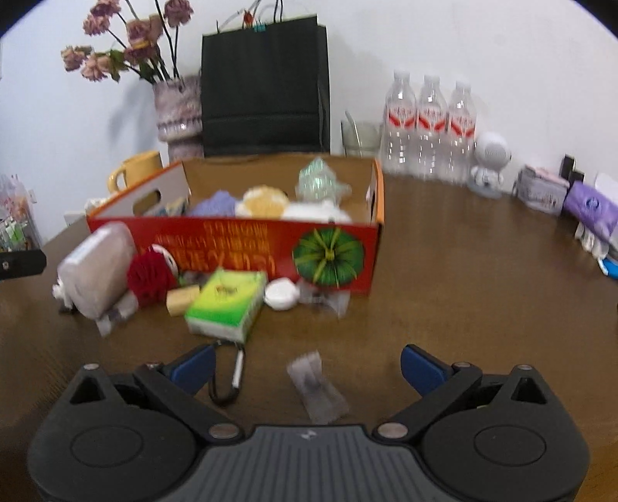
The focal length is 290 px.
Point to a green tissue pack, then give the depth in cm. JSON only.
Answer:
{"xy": [226, 301], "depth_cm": 21.8}

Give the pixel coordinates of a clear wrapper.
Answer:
[317,386]

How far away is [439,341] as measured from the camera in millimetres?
207

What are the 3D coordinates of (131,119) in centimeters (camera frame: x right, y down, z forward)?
(-54.1, -47.9, 64.6)

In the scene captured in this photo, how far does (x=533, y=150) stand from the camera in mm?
461

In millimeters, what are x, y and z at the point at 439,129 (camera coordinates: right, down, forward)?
(254, -291, 468)

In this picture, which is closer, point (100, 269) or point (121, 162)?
point (100, 269)

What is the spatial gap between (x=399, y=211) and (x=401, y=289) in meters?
0.190

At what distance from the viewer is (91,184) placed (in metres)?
0.821

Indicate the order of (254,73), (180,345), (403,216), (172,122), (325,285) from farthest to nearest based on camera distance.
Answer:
(172,122)
(254,73)
(403,216)
(325,285)
(180,345)

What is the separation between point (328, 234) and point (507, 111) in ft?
1.872

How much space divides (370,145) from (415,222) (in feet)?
0.772

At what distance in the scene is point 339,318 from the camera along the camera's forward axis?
0.758 ft

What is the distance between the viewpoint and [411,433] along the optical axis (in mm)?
55

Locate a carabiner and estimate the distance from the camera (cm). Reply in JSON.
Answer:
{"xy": [228, 377], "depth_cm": 18.6}

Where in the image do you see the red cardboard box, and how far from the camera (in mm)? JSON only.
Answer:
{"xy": [240, 247], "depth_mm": 242}

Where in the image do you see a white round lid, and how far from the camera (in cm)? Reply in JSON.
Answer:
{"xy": [282, 294], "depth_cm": 23.7}

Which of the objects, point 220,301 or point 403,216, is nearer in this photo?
point 220,301

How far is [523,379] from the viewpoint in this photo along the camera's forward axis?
0.070m

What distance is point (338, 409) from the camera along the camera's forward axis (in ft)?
0.547

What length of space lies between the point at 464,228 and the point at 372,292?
0.710 ft

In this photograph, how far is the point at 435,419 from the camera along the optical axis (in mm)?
60
